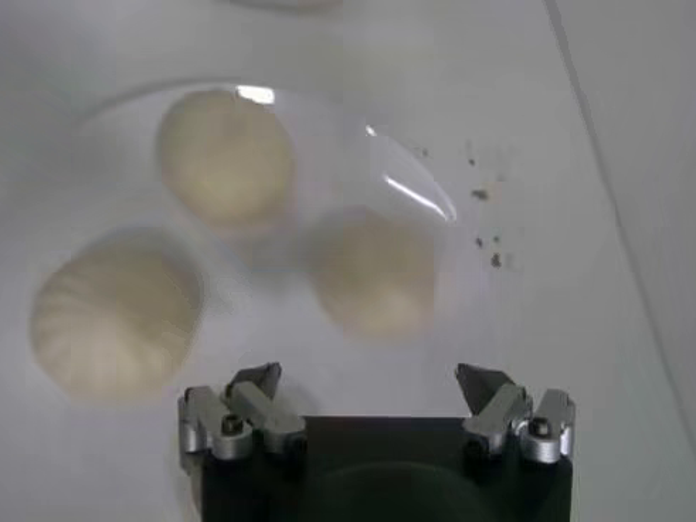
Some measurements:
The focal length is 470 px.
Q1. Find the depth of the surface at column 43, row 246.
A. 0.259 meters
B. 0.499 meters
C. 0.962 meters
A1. A

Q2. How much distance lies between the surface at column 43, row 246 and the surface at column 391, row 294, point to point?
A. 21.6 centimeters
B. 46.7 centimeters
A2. A

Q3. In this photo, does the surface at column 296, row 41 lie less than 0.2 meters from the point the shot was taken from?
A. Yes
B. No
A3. B

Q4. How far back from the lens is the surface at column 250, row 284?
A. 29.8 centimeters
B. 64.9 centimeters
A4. A

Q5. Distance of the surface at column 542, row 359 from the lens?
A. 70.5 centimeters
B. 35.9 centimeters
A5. B

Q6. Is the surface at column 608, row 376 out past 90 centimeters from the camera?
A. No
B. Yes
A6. A

